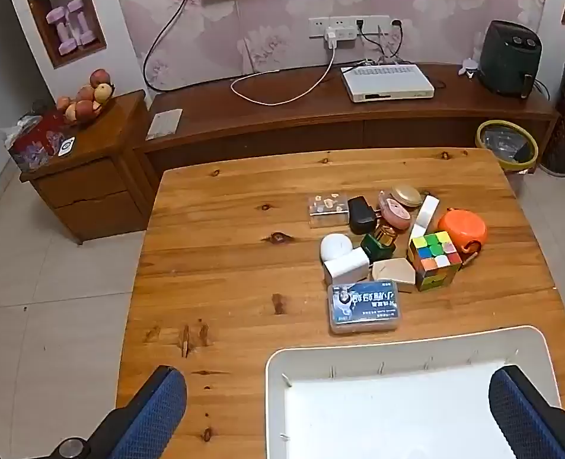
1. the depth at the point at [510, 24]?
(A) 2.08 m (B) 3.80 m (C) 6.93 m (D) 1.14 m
(D)
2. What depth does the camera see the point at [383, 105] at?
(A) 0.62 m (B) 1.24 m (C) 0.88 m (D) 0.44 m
(B)
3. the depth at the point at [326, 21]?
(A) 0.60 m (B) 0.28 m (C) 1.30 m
(C)
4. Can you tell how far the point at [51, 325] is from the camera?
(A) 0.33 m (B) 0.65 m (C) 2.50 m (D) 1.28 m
(D)
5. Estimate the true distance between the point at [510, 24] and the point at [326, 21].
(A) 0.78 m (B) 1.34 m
(A)
